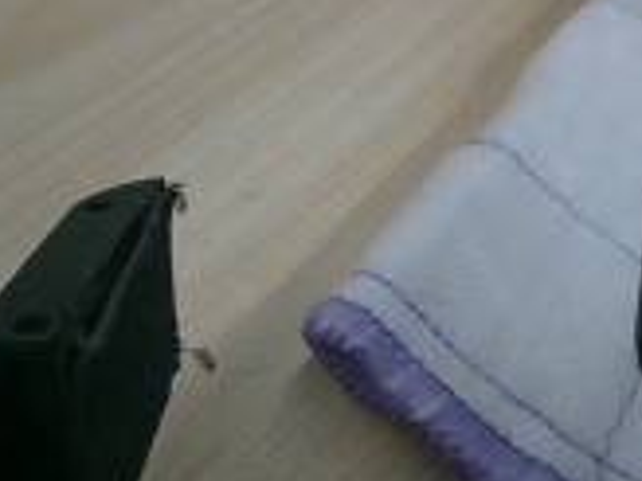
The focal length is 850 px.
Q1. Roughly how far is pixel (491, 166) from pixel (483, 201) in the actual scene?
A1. That's roughly 0.3 in.

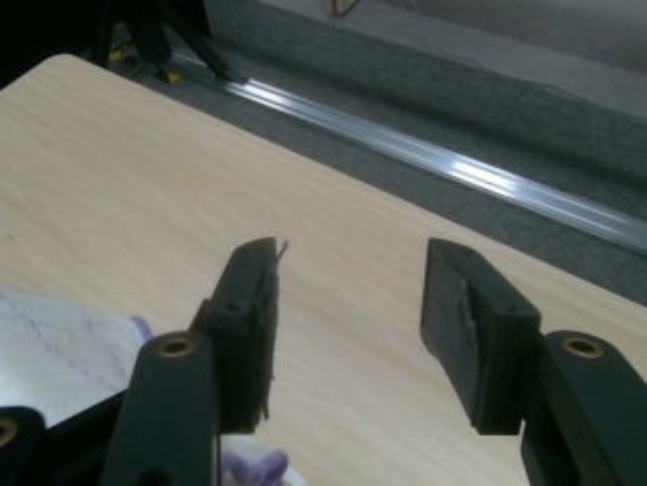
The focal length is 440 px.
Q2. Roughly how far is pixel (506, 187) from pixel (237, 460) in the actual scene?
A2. That's roughly 42.1 in.

